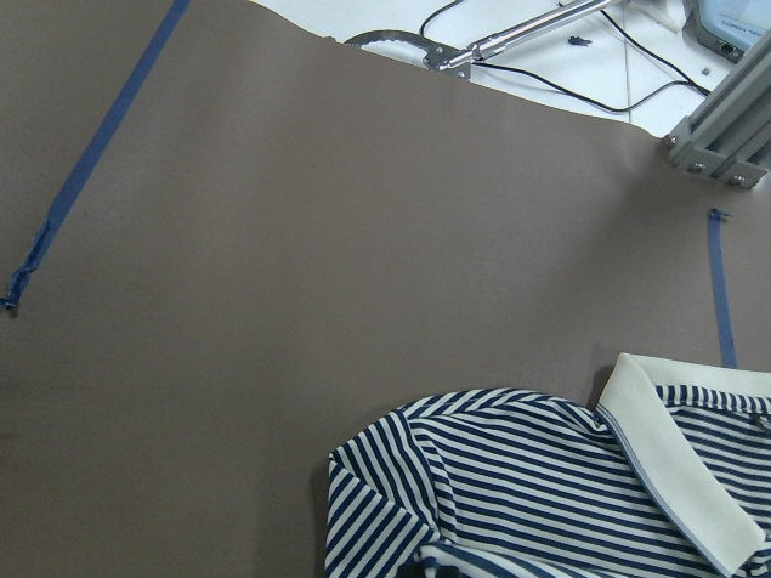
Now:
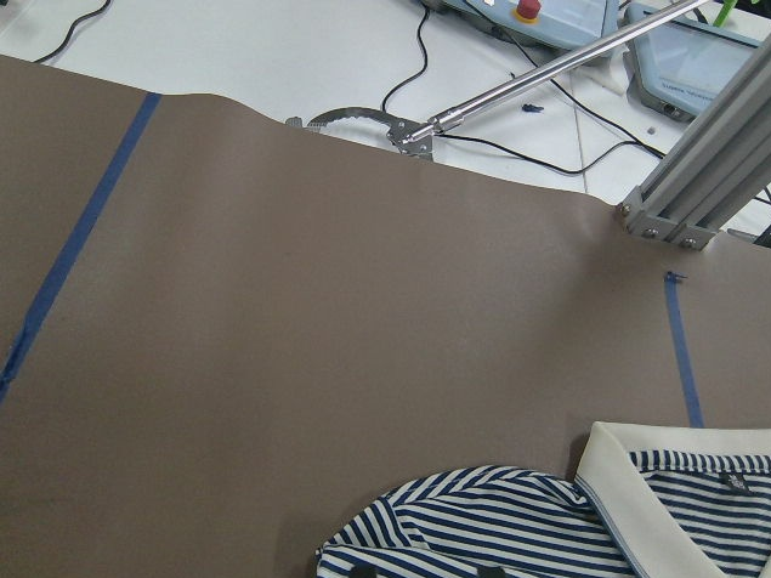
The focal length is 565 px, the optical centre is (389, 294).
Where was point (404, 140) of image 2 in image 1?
[441, 66]
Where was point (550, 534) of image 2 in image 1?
[567, 460]
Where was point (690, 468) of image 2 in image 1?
[719, 406]
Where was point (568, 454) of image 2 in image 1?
[591, 384]
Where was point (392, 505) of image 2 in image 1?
[407, 418]
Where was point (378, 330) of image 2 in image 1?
[402, 248]
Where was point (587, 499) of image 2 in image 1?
[607, 427]
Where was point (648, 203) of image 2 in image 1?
[697, 134]
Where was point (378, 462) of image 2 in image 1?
[395, 376]
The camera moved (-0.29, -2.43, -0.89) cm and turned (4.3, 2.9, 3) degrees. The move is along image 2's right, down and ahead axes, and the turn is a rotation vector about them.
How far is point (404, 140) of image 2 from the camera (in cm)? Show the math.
In image 1: (441, 66)
Lens distortion: small
With the camera's turn undone = (441, 66) rotated by (-4.3, -2.9, -3) degrees = (401, 113)
Parallax in y = 113 - 140 = -27 px
Pixels from centre = 113 - 294 = -181 px
Depth = (focal length * move down - pixels from centre * move ahead) / parallax = (565 * (-2.43) - (-181) * (-0.89)) / (-27) = (-1372.95 - 161.09) / (-27) = -1534.04 / (-27) = 56.8 cm
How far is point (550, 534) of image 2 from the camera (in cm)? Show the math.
In image 1: (567, 460)
Lens distortion: small
With the camera's turn undone = (567, 460) rotated by (-4.3, -2.9, -3) degrees = (550, 495)
Parallax in y = 495 - 534 = -39 px
Pixels from centre = 495 - 294 = 201 px
Depth = (focal length * move down - pixels from centre * move ahead) / parallax = (565 * (-2.43) - 201 * (-0.89)) / (-39) = (-1372.95 - (-178.89)) / (-39) = -1194.06 / (-39) = 30.6 cm
